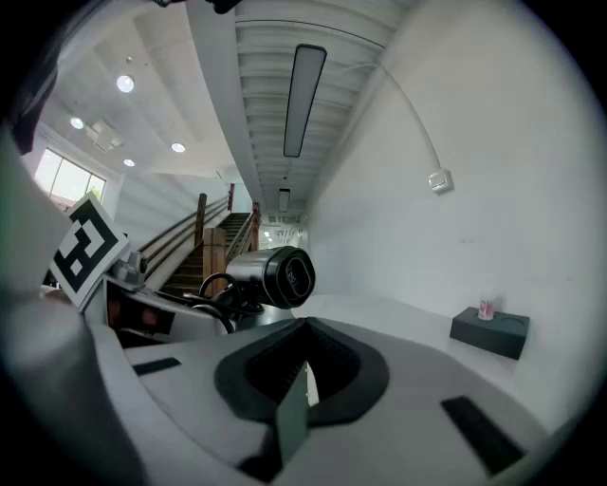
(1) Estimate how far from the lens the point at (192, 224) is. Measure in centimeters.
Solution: Estimated at 249.4 cm.
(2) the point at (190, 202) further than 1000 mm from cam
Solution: Yes.
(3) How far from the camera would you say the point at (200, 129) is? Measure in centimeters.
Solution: Depth: 207.7 cm.
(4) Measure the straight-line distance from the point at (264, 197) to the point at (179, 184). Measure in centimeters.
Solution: Estimated: 186.0 cm.
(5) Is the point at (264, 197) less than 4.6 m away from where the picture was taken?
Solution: Yes.
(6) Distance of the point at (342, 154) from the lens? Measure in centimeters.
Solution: About 145.0 cm.
